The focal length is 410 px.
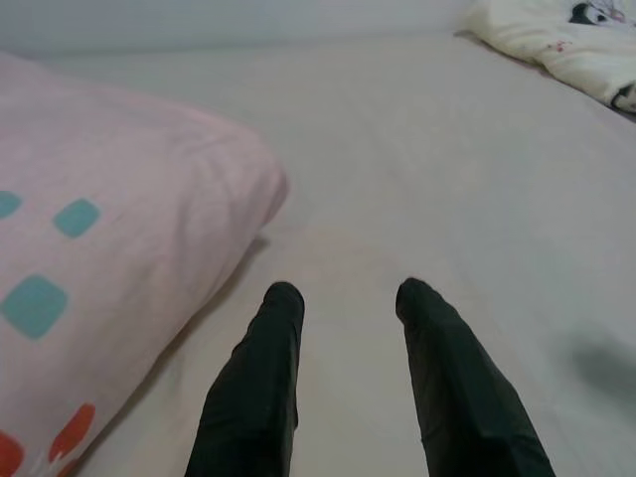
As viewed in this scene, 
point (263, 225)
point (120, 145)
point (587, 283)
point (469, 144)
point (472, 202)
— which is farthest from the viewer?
point (469, 144)

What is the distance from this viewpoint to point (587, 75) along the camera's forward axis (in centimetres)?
63.2

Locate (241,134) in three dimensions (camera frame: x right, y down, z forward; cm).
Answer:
(-6.3, -8.0, 31.0)

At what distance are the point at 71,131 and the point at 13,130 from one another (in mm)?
29

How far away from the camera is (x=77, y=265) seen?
20.1cm

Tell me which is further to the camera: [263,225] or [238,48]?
[238,48]

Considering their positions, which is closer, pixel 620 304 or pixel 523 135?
pixel 620 304

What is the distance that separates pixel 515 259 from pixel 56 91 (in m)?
0.402

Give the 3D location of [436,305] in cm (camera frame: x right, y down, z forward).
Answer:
(2.5, 1.5, 9.0)

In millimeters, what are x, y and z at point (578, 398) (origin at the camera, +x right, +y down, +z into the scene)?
(184, 116, 290)

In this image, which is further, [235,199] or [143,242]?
[235,199]

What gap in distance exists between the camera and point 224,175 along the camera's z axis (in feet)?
0.894

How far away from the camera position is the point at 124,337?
0.709 ft

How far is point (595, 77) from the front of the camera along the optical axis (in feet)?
2.038

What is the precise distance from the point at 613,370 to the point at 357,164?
0.317 m

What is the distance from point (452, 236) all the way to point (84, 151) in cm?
32.1

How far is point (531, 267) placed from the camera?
37.6 cm

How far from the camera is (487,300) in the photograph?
348mm

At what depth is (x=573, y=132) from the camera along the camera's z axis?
21.97 inches

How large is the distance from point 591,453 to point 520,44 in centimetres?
71.4

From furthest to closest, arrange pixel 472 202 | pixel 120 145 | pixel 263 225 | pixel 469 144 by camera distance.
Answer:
1. pixel 469 144
2. pixel 472 202
3. pixel 263 225
4. pixel 120 145

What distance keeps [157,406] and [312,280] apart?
15.2 cm

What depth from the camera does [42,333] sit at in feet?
0.606
